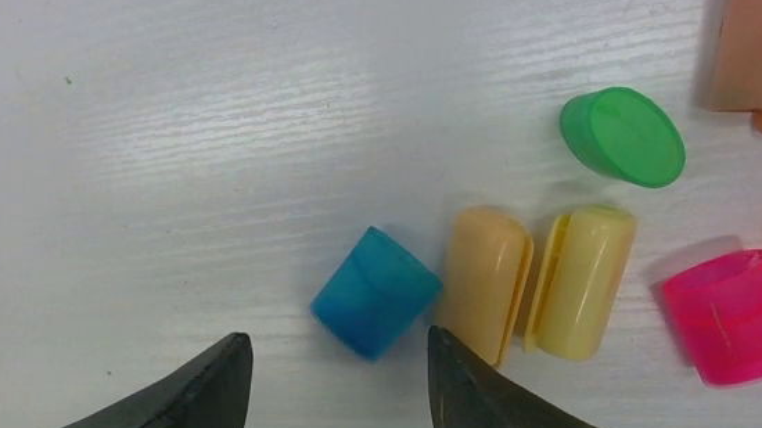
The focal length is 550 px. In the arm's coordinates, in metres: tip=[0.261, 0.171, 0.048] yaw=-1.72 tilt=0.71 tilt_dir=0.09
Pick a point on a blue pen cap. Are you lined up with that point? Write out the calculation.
Blue pen cap: at (380, 287)
Where the gripper would land if it went straight down: (349, 329)
Offset right in the image ≈ 0.009 m
Offset up in the image ≈ 0.013 m
Image right, in the arm's axes = (cos(yaw), sin(yaw)) = (cos(-1.72), sin(-1.72)) = (-0.149, -0.989)
Image up, in the arm's axes = (-sin(yaw), cos(yaw)) = (0.989, -0.149)
Move = offset right * image right + offset up * image up = 0.009 * (-0.149, -0.989) + 0.013 * (0.989, -0.149) = (0.012, -0.011) m
Target = tip + move = (0.261, 0.171) + (0.012, -0.011) = (0.273, 0.160) m
Distance to move = sqrt(0.012^2 + (-0.011)^2) = 0.016 m
Lined up (within 0.02 m)? 0.016 < 0.02, so yes
